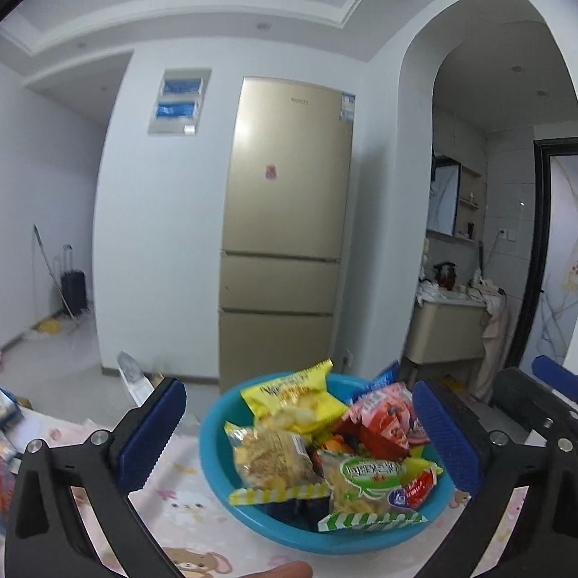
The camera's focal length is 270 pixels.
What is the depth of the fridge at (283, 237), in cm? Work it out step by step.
Real span ≈ 51.1 cm
Edge pixels: (223, 232), (341, 243)
Span in pixels = √((341 - 223)² + (243 - 232)²) = 119 px
Distance from the camera = focal length × real span / span in pixels = 270 × 51.1 / 119 = 115.9 cm
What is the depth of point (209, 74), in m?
1.233
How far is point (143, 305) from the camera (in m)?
1.549
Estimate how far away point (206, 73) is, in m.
1.227
